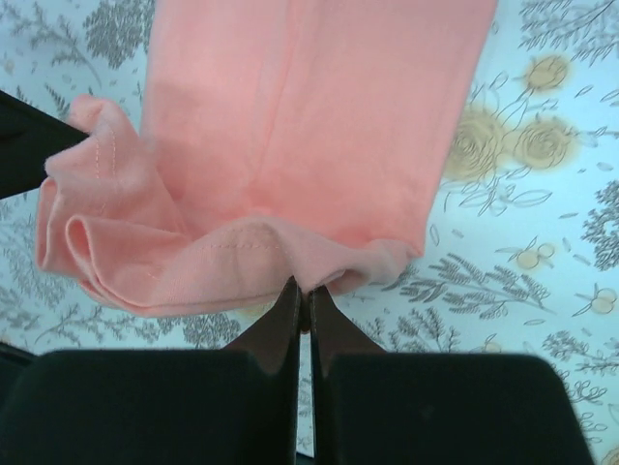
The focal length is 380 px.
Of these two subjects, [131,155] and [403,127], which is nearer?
[131,155]

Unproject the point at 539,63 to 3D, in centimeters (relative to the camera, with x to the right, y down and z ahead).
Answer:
(13.0, -9.8, 21.3)

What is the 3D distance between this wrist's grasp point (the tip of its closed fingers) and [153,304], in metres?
0.063

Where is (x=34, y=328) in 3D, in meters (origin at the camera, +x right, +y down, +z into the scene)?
(-0.244, 0.081, 0.333)

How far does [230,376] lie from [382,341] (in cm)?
23.4

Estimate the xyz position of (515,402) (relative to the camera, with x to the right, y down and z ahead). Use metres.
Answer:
(0.017, 0.014, 0.031)

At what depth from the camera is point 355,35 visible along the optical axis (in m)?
0.236

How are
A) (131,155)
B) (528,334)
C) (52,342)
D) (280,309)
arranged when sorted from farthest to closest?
(52,342) > (528,334) > (131,155) > (280,309)

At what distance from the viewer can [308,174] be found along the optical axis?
25.2cm

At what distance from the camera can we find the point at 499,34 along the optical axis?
21.6 cm

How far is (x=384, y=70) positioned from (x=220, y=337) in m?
0.217

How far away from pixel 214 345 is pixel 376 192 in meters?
0.166

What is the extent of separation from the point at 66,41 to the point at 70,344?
0.247 m

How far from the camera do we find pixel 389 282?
230 millimetres

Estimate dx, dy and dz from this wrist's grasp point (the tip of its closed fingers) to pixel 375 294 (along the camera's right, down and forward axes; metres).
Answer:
(0.045, 0.019, 0.102)

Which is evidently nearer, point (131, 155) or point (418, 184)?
point (131, 155)

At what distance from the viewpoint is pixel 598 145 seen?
210 millimetres

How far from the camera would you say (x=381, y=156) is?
0.238 metres

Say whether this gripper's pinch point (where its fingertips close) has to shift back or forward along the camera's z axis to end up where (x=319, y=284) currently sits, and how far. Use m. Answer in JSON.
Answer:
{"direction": "back", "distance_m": 0.018}

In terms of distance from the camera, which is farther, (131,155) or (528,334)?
(528,334)

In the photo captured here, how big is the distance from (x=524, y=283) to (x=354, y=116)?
0.477 ft

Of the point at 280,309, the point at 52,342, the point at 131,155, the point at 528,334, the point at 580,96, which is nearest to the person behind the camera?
the point at 280,309

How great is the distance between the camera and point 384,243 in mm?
231

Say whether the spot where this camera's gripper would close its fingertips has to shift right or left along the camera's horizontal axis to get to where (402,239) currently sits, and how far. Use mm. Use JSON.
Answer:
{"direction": "right", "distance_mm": 59}

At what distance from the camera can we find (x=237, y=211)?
265 mm

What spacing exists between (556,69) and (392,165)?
4.08 inches

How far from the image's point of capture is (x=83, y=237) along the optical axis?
16.0cm
